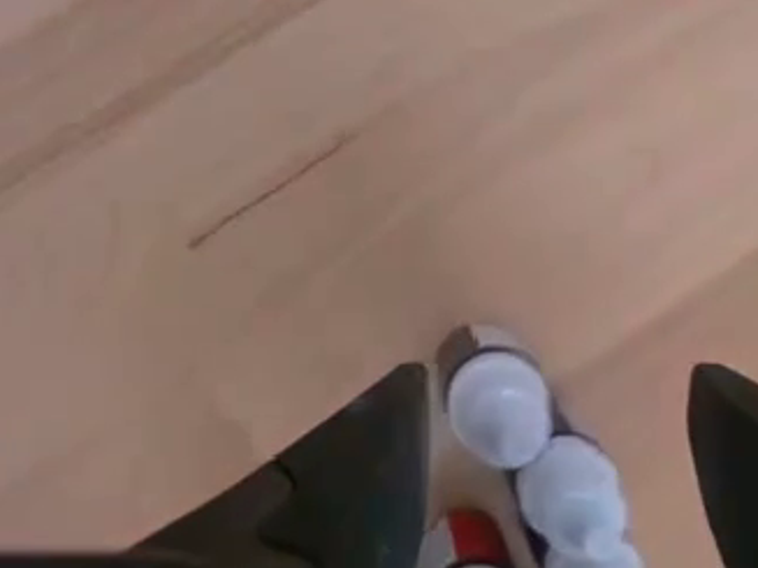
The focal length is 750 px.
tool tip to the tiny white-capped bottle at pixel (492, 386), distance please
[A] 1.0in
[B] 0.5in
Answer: A
